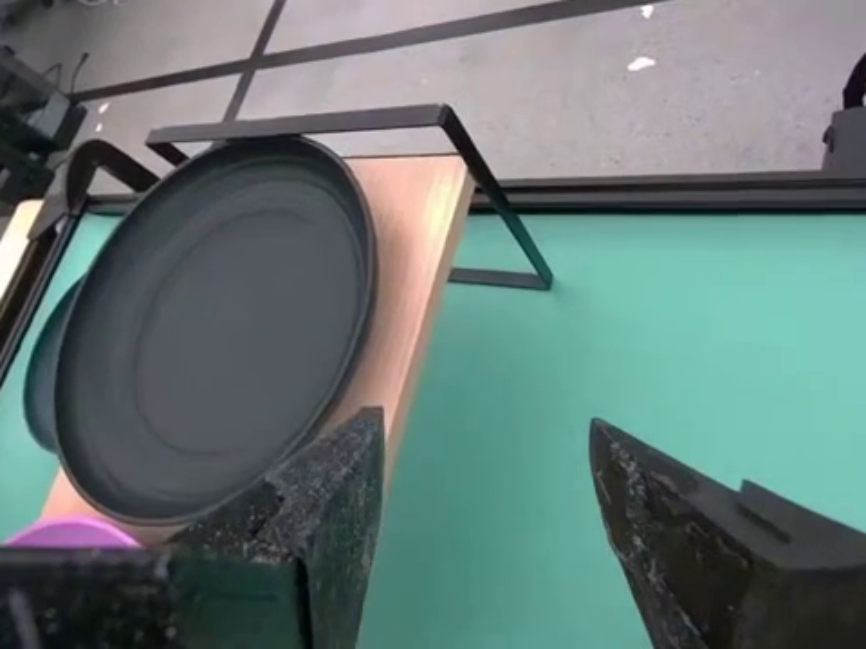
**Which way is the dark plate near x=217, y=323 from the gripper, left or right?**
left

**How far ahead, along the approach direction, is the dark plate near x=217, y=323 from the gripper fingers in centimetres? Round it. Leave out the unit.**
18

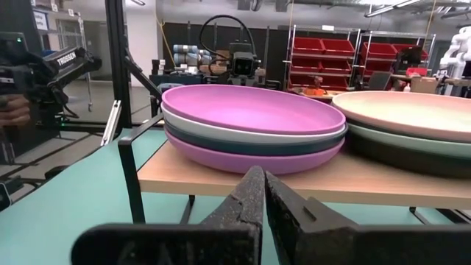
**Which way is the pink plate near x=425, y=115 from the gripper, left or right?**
right

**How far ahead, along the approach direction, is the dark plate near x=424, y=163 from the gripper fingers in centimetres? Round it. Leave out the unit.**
9

